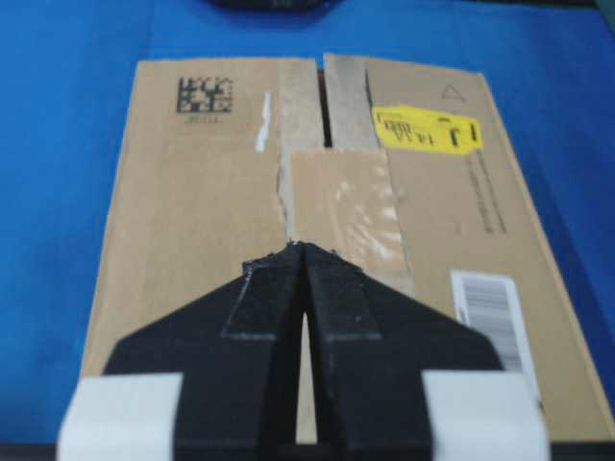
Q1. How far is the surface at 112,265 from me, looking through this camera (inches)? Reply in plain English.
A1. From where the picture was taken, the surface at 112,265 is about 10.6 in away.

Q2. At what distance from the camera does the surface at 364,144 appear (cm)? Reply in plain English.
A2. The camera sees the surface at 364,144 at a depth of 32.1 cm.

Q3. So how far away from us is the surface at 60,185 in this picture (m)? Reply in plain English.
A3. The estimated depth of the surface at 60,185 from the camera is 0.437 m.

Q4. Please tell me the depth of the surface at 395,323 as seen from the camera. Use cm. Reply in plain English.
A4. Along the camera's viewing axis, the surface at 395,323 is 10.4 cm out.

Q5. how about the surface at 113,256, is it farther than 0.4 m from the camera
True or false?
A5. false

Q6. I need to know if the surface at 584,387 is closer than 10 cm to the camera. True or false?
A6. false

